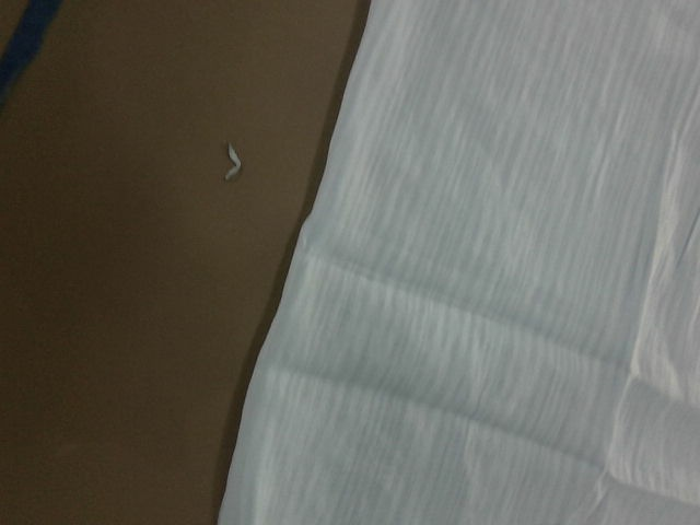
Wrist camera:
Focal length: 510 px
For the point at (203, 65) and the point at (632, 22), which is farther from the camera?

the point at (632, 22)

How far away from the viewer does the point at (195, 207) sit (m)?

~0.183 meters

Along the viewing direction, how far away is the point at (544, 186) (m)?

~0.211 meters

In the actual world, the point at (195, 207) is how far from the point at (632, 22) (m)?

~0.205 meters

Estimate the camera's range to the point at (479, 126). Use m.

~0.207 meters

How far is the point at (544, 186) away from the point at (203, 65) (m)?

~0.142 meters

